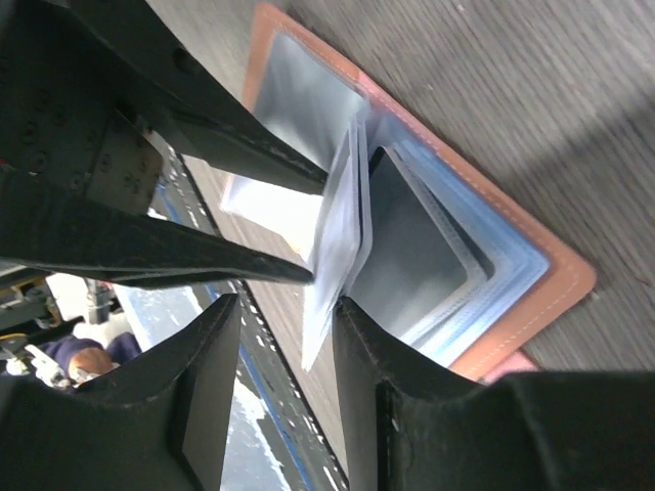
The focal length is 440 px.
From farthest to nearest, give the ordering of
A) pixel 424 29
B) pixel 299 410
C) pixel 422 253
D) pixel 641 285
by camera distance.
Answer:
pixel 299 410, pixel 422 253, pixel 424 29, pixel 641 285

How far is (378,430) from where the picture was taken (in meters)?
0.069

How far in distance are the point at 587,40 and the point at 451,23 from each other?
3.7 centimetres

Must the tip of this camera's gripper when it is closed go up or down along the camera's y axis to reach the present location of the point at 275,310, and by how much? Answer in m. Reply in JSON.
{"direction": "down", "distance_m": 0.023}

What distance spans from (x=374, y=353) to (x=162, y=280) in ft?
0.395

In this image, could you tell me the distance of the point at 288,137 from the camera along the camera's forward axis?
184 mm

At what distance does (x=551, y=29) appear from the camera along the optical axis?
11.1cm

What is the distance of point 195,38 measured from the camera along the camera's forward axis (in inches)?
9.64

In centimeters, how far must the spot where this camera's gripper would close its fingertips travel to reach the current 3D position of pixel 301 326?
12.2

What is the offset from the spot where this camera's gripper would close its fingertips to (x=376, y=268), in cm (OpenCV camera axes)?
(3.4, -1.1, 2.8)

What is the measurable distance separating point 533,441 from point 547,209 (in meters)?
0.108

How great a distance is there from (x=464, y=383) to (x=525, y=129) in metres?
0.078

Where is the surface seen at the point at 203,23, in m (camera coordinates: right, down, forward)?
(-0.067, -0.119, 0.233)

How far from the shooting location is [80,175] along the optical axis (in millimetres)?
139

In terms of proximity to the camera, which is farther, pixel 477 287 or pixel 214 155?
pixel 214 155

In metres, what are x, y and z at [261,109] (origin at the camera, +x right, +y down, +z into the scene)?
(-0.029, -0.059, 0.193)

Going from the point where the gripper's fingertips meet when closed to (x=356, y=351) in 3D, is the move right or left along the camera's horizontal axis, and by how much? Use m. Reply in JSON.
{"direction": "right", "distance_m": 0.021}

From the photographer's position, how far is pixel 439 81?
13.8 centimetres

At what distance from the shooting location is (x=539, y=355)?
145mm

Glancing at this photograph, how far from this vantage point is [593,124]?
111mm

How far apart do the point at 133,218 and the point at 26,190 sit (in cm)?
3.4

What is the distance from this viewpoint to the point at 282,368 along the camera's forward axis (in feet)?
1.031

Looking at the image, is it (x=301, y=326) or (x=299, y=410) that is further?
(x=299, y=410)

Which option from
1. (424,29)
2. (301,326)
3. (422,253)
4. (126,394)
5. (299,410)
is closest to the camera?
(126,394)

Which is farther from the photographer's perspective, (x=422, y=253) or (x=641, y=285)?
(x=422, y=253)

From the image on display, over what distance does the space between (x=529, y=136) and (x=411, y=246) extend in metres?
0.053

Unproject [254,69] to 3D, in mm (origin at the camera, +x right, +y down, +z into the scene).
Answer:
(-35, -84, 209)
